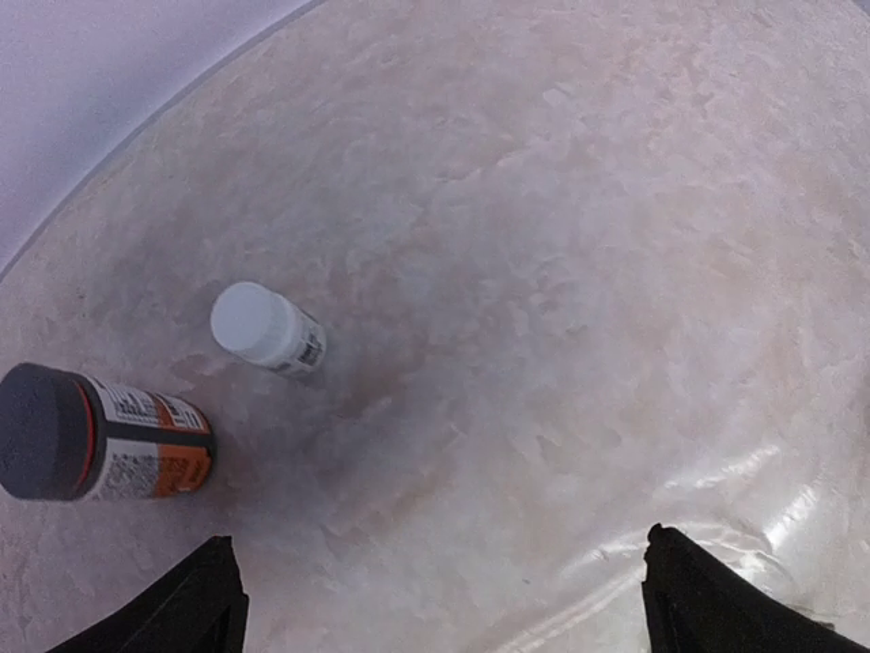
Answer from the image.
Query: If things can only be pushed rightward in the camera's view, which of the white pill bottle at x=258, y=325 or the grey-capped orange bottle at x=83, y=436 should be pushed to widen the gap between them?
(A) the grey-capped orange bottle
(B) the white pill bottle
Result: (B)
Query: Turn the image a quarter turn counterclockwise. Which of the grey-capped orange bottle at x=83, y=436 or the white pill bottle at x=258, y=325 would then be further left?
(A) the grey-capped orange bottle
(B) the white pill bottle
Result: (B)
Query: Would a person facing the camera need to reach to their right to get the grey-capped orange bottle at x=83, y=436?
(A) no
(B) yes
Result: (B)
Query: Relative to the white pill bottle at x=258, y=325, is steering to the right a move toward or away from it?
(A) toward
(B) away from
Result: (B)
